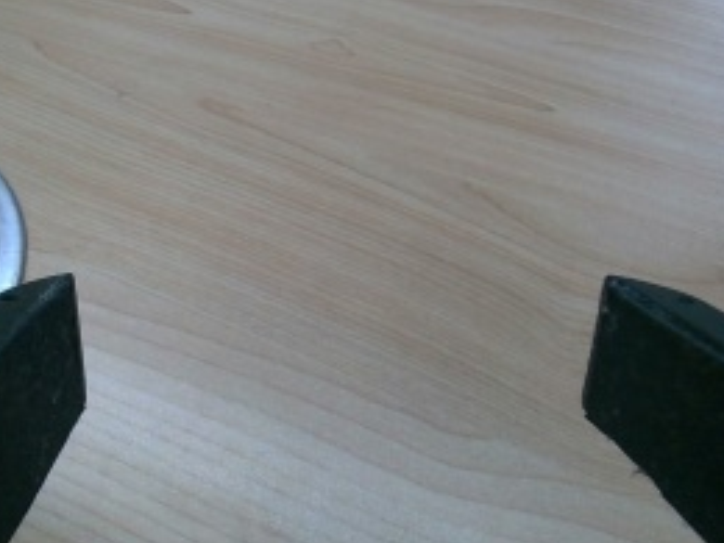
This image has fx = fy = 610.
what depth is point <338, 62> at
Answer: Approximately 28 cm.
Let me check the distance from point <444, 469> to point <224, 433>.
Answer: Approximately 7 cm.
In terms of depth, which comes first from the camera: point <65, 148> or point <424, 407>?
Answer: Point <424, 407>.
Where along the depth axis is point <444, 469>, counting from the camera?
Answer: Approximately 19 cm.
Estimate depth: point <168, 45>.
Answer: Approximately 27 cm.
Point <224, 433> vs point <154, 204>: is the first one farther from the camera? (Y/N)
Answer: N.
